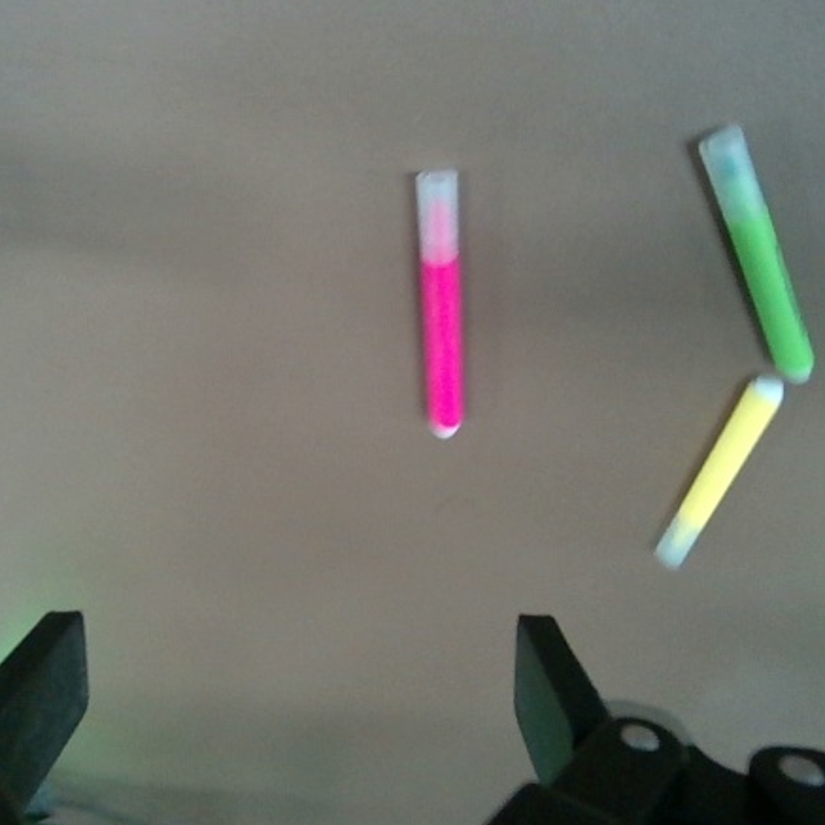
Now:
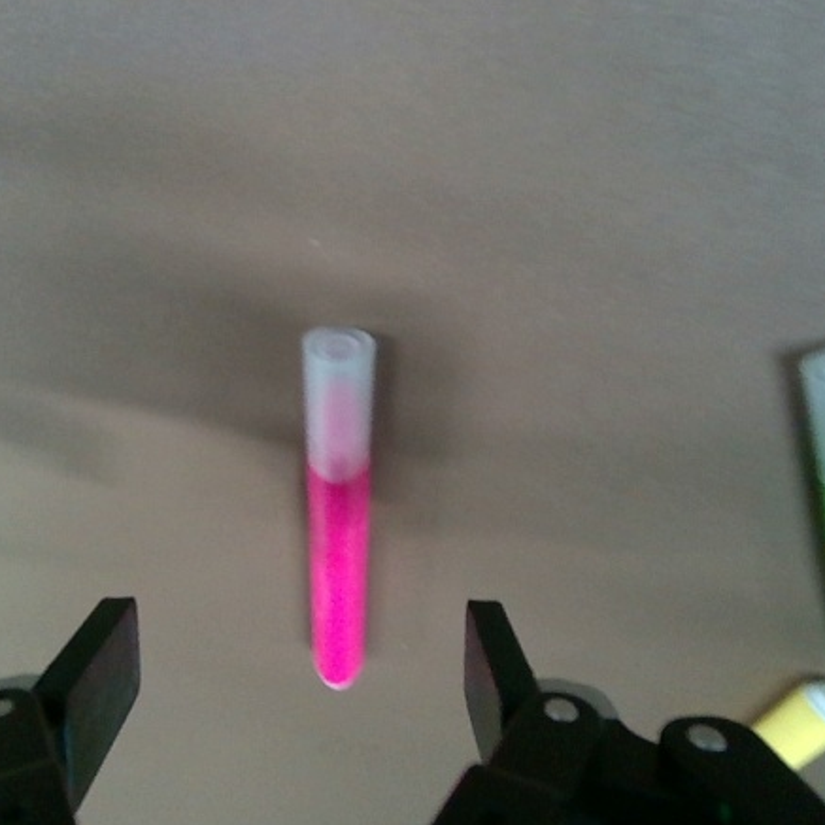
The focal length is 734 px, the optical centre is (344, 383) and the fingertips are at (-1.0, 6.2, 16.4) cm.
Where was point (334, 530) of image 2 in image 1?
[440, 303]
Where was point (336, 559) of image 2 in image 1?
[443, 326]
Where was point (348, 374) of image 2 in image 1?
[443, 195]
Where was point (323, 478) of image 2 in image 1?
[432, 266]
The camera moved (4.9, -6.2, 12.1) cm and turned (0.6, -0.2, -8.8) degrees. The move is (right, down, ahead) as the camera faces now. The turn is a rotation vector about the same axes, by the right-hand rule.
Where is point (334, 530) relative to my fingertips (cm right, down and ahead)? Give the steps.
In image 1: (440, 303)
Lens distortion: small
Without the rotation = (440, 303) rotated by (-0.6, 0.2, 8.8) degrees = (453, 327)
Shift in y = 327 − 530 = -203 px
Pixels from centre = 327 − 383 = -56 px
Depth = (focal length × move down − pixels from centre × move ahead) ÷ shift = (734 × (-6.2) − (-56) × 12.1) ÷ (-203) = (-4550.8 − (-677.6)) ÷ (-203) = -3873.2 ÷ (-203) = 19.1 cm
Right of the camera = (x − centre x) × depth ÷ focal length = (334 − 344) × 19.1 ÷ 734 = -0.3 cm
Down from the camera = (y − centre y) × depth ÷ focal length = (530 − 383) × 19.1 ÷ 734 = 3.8 cm
From the fingertips = (right, down, depth) − fingertips = (-0.3, 3.8, 19.1) − (-1.0, 6.2, 16.4) = (0.7, -2.4, 2.7) cm
Between the fingers? no
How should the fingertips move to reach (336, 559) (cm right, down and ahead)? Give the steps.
In image 1: (443, 326)
Lens distortion: small
Without the rotation = (443, 326) rotated by (-0.6, 0.2, 8.8) degrees = (453, 350)
Shift in y = 350 − 559 = -209 px
Pixels from centre = 350 − 383 = -33 px
Depth = (focal length × move down − pixels from centre × move ahead) ÷ shift = (734 × (-6.2) − (-33) × 12.1) ÷ (-209) = (-4550.8 − (-399.3)) ÷ (-209) = -4151.5 ÷ (-209) = 19.9 cm
Right of the camera = (x − centre x) × depth ÷ focal length = (336 − 344) × 19.9 ÷ 734 = -0.2 cm
Down from the camera = (y − centre y) × depth ÷ focal length = (559 − 383) × 19.9 ÷ 734 = 4.8 cm
From the fingertips = (right, down, depth) − fingertips = (-0.2, 4.8, 19.9) − (-1.0, 6.2, 16.4) = (0.8, -1.4, 3.5) cm
Between the fingers? no
